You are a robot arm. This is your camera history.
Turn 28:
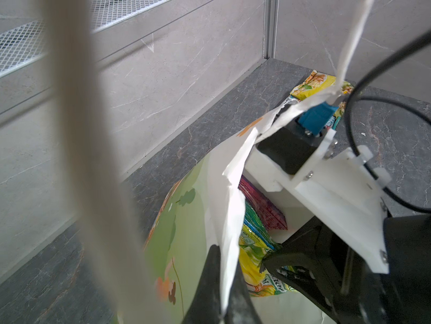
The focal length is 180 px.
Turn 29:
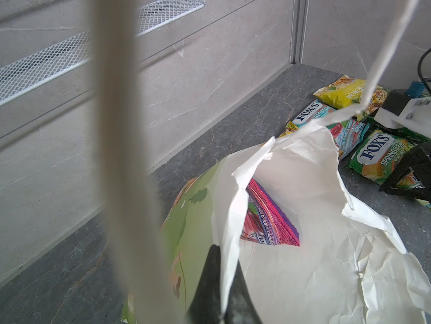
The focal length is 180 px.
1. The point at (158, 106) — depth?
45.5 cm.
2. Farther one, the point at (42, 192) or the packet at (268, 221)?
The point at (42, 192).
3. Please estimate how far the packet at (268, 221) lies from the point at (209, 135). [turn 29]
33.0 cm.
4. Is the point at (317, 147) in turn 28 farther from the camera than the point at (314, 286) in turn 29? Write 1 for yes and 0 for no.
0
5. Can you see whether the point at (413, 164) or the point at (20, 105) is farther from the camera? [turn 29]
The point at (20, 105).
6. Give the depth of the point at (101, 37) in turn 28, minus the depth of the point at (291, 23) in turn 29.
-26.7 cm.
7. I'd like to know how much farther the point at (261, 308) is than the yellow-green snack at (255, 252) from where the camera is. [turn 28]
4.6 cm.
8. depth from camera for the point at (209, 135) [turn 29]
52.9 cm.
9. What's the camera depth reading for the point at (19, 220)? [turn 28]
37.4 cm.
